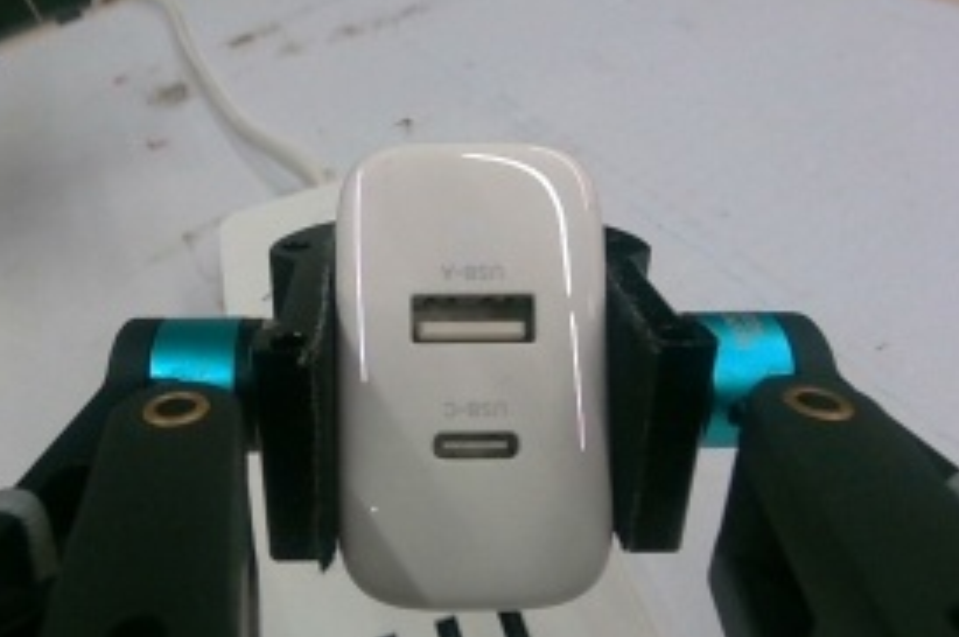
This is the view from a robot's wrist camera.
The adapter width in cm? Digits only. 3.3
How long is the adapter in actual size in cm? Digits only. 5.9
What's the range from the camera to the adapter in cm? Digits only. 9.5
